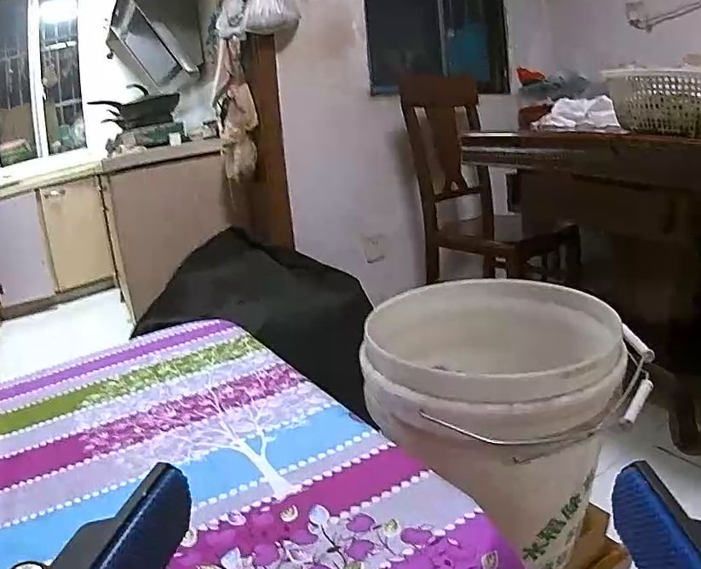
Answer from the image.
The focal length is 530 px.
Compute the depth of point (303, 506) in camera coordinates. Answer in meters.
Roughly 0.35 metres
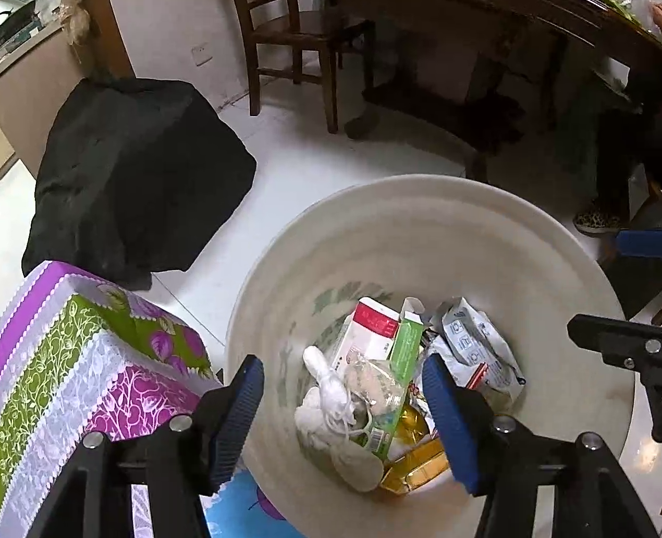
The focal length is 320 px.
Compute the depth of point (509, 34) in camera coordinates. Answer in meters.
Roughly 0.42 metres
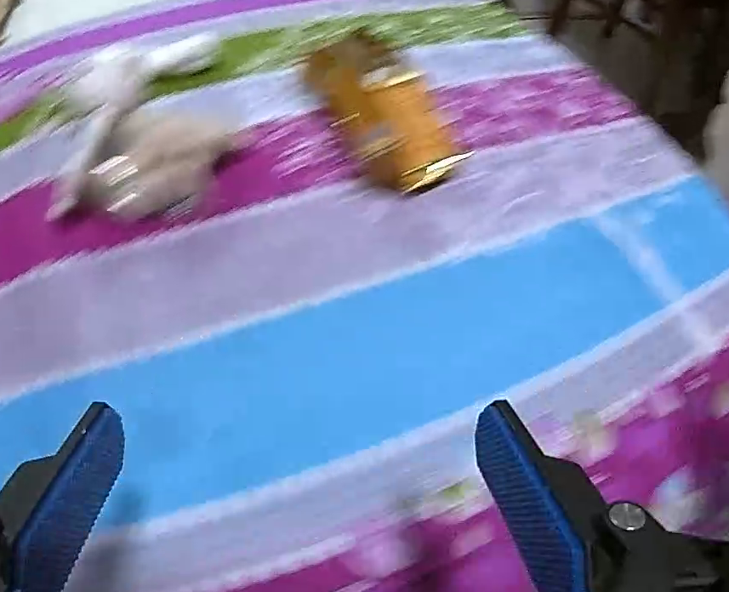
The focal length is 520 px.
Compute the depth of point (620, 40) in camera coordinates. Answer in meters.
Roughly 1.58 metres
